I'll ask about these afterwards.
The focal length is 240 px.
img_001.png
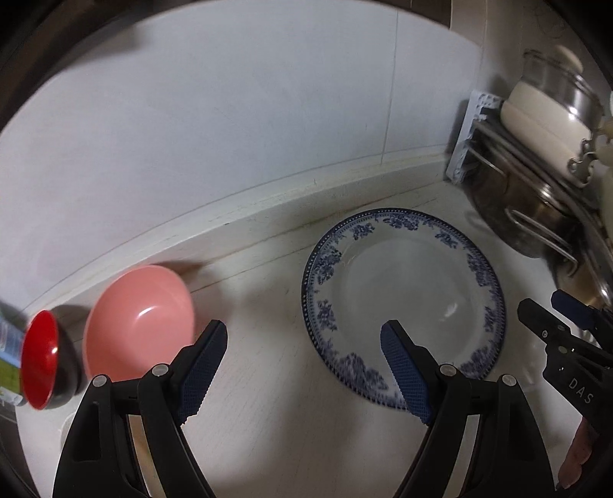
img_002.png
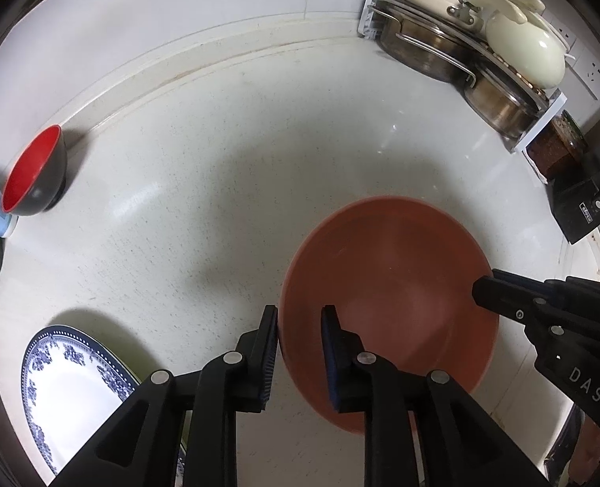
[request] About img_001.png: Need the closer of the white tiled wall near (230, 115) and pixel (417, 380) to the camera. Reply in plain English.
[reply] Pixel (417, 380) is nearer.
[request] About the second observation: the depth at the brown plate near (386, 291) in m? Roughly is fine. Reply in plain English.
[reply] Looks like 0.14 metres.
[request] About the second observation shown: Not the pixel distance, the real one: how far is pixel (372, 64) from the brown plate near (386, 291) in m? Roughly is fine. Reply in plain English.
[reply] That's roughly 0.36 metres.
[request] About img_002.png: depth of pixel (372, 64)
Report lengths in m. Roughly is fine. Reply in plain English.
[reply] I'd say 0.30 metres.
